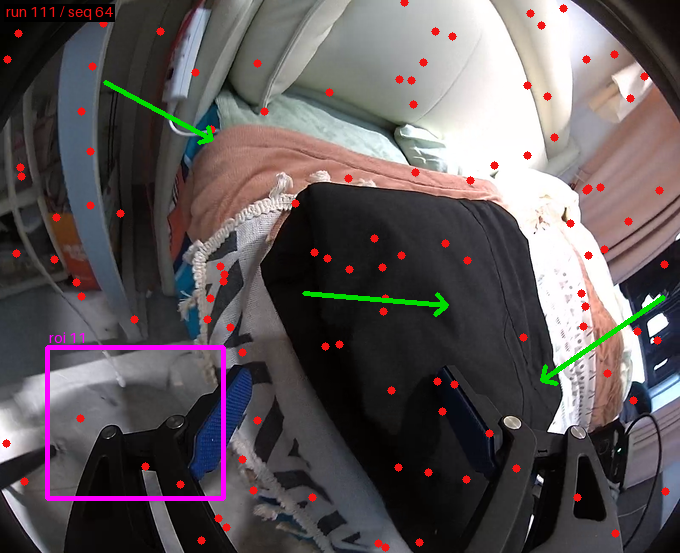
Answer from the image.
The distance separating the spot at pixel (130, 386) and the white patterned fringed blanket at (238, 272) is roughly 43 centimetres.
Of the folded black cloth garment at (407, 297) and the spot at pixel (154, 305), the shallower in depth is the folded black cloth garment at (407, 297).
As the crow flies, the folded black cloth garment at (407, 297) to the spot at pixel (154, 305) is 51 centimetres.
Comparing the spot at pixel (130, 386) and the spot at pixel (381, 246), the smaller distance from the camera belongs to the spot at pixel (381, 246).
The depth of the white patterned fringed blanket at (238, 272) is 13 centimetres.
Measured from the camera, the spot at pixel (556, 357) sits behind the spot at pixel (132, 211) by 9 centimetres.
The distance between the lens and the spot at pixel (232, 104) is 19 centimetres.
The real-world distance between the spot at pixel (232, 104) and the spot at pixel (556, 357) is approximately 86 centimetres.
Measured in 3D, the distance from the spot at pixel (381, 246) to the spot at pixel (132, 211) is 62 centimetres.
